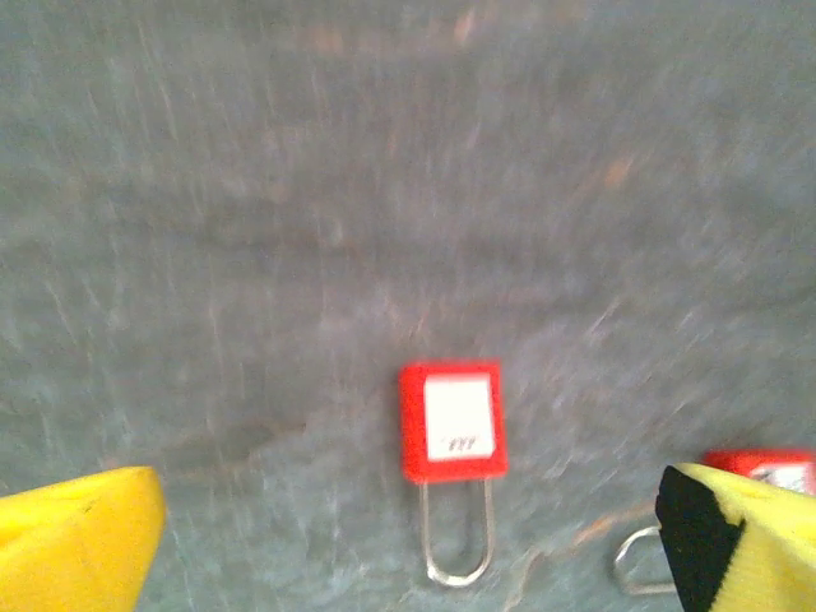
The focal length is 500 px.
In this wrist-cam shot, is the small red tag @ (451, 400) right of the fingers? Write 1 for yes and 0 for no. 1
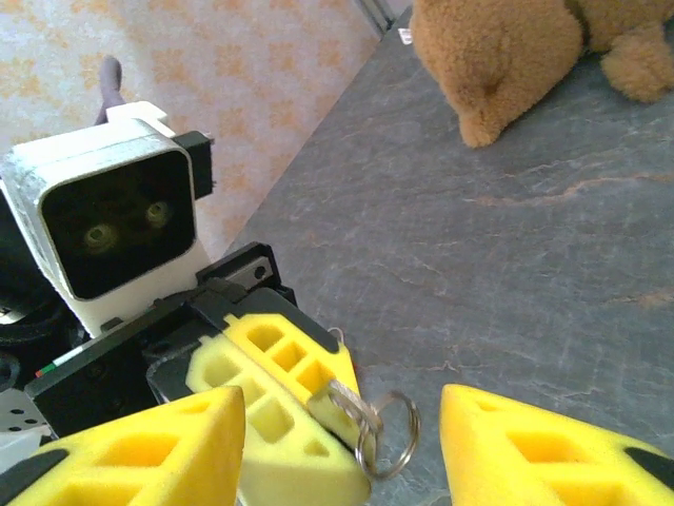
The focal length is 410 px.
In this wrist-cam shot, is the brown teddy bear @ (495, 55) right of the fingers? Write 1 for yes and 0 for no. 1
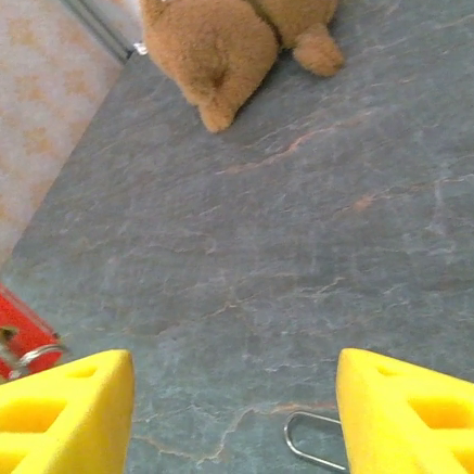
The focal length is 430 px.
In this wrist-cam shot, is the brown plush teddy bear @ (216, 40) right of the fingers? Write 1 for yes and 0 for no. 0
